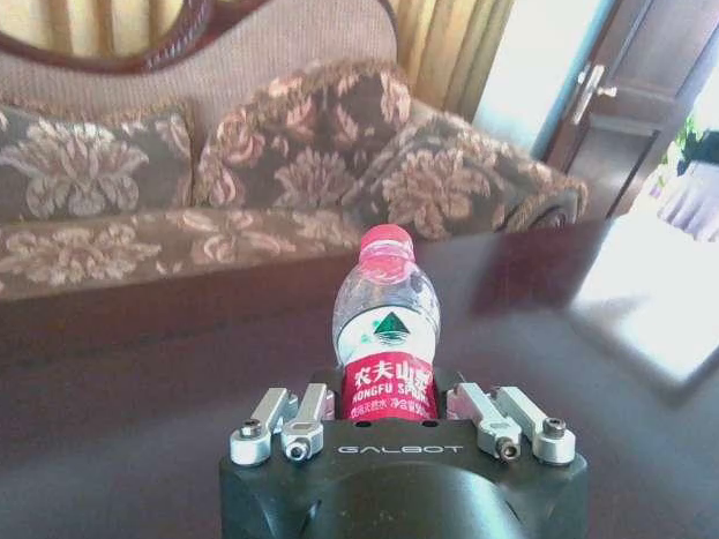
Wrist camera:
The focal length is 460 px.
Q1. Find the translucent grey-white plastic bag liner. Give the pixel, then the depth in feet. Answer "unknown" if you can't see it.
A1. unknown

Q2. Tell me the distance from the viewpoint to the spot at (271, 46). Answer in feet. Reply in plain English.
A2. It's about 4.8 ft away.

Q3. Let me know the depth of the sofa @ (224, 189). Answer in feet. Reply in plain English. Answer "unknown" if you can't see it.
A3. Looks like 4.4 ft.

